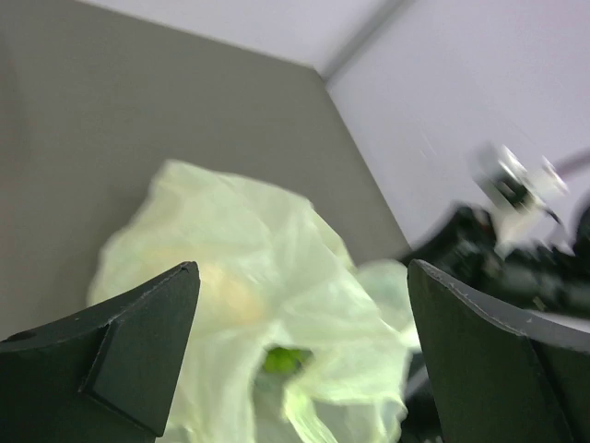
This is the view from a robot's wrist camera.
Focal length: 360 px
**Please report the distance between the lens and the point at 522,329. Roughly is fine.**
I'd say 8 centimetres.

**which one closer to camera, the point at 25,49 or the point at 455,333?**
The closer one is the point at 455,333.

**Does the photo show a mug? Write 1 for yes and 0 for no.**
0

